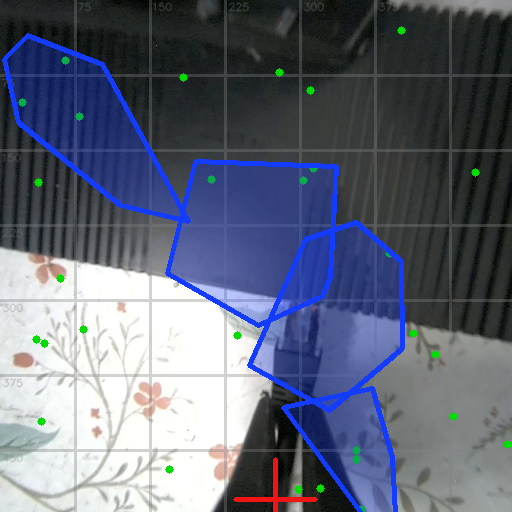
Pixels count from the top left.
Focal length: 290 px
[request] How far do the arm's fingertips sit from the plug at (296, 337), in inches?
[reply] 1.2 inches
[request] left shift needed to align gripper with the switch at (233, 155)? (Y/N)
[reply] Y
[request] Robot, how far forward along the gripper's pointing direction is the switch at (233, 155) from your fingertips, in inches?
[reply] 0.5 inches
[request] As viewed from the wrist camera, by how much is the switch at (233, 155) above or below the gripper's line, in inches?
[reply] up by 2.9 inches
